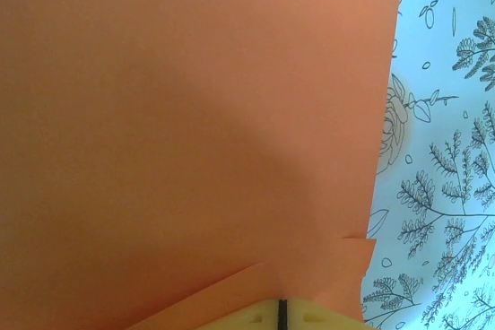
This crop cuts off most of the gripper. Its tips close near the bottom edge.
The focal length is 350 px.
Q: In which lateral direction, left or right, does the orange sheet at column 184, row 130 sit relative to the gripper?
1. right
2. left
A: 2
